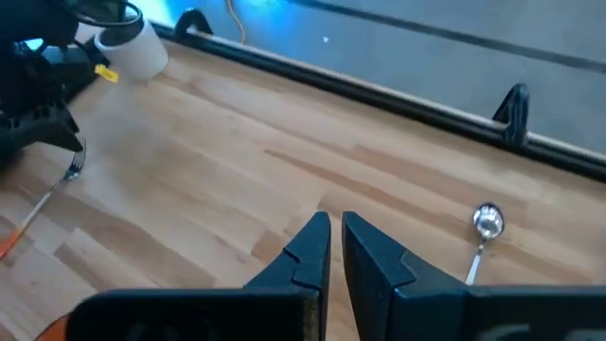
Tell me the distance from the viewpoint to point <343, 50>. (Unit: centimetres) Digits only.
183.9
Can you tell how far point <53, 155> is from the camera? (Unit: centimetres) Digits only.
51.0
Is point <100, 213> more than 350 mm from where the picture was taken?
Yes
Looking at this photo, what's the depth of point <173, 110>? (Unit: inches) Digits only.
20.7
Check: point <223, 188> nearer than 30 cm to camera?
No
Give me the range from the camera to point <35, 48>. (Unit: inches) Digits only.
14.5
